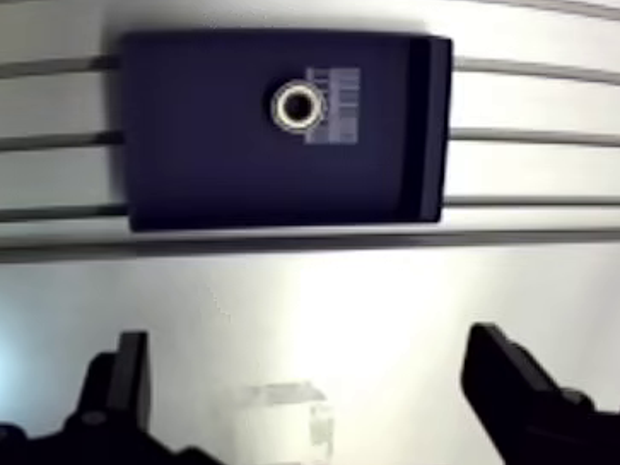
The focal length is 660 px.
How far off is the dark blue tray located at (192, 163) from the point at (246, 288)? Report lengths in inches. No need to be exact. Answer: 4 inches
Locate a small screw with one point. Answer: small screw not found
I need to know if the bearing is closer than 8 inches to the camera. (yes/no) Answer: no
